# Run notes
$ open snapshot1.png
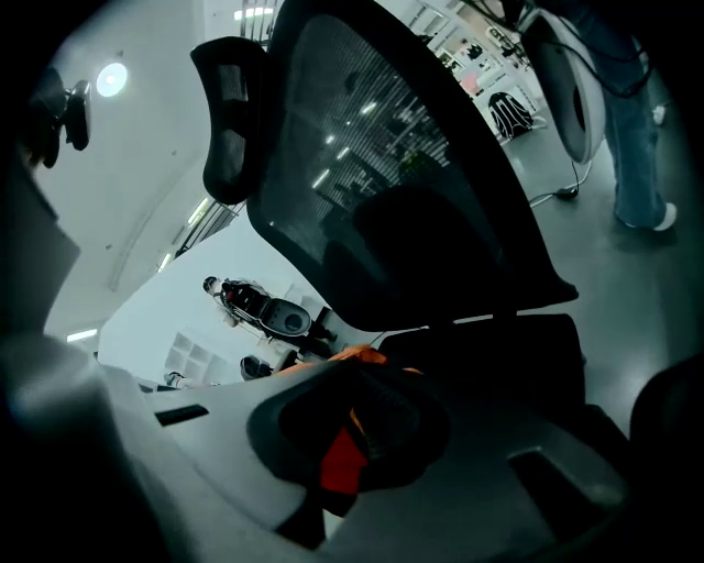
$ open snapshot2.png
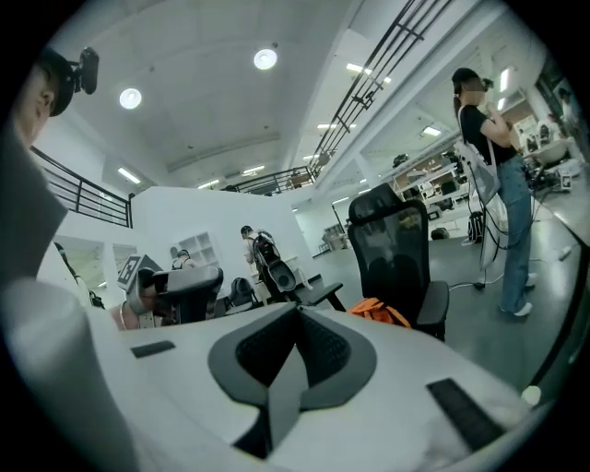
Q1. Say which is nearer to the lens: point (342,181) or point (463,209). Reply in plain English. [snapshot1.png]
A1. That would be point (463,209).

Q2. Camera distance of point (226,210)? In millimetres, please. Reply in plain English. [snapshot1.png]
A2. Close to 3410 mm.

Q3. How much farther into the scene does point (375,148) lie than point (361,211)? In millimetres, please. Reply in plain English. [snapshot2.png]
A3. Roughly 2153 mm.

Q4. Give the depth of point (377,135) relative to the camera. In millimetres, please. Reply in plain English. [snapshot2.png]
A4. Somewhere near 2244 mm.

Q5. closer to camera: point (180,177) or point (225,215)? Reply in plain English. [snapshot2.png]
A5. Going with point (225,215).

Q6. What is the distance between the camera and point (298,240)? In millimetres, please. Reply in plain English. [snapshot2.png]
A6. It's about 3092 mm away.

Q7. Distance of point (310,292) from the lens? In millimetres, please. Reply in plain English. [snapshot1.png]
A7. Approximately 2370 mm.

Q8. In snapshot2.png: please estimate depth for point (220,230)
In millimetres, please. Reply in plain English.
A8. Depth: 2661 mm.

